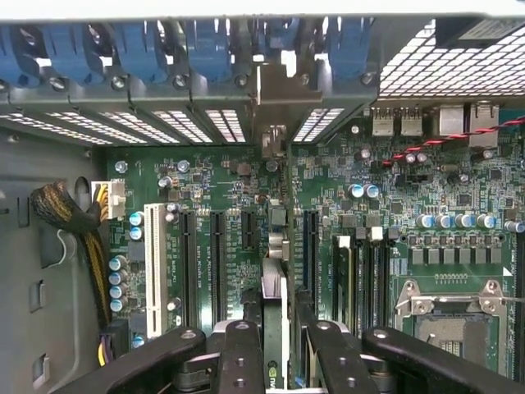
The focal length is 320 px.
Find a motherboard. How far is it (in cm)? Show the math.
Location: (404, 244)
Endpoints: (111, 223), (516, 252)
Span in the image = √((516 - 111)² + (252 - 223)²) = 406 px
True span ≈ 27.5 cm
Distance = focal length × true span / span in the image = 320 × 27.5 / 406 = 21.7 cm
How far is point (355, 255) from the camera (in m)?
0.211
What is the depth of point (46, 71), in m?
0.104
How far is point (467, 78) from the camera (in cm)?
14.6
